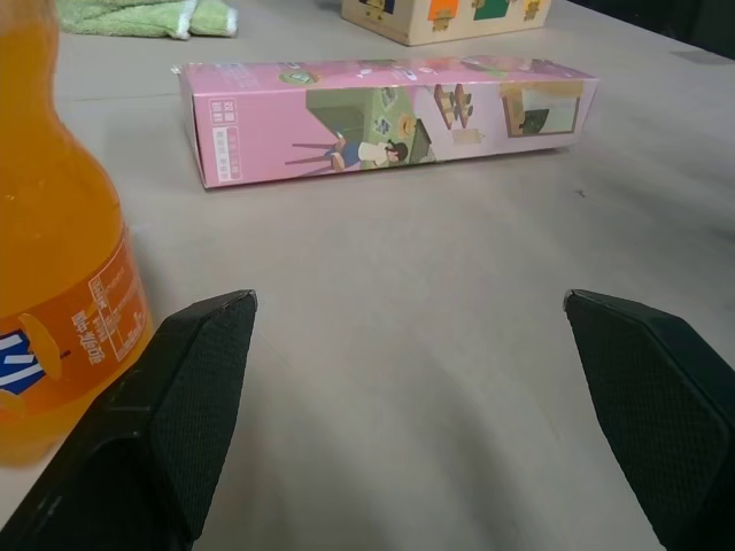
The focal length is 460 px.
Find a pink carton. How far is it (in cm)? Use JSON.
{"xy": [267, 121], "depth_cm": 22.7}
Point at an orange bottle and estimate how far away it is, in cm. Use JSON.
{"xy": [75, 320], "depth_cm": 10.5}
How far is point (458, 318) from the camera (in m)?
0.185
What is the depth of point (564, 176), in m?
0.293
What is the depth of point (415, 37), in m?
0.479
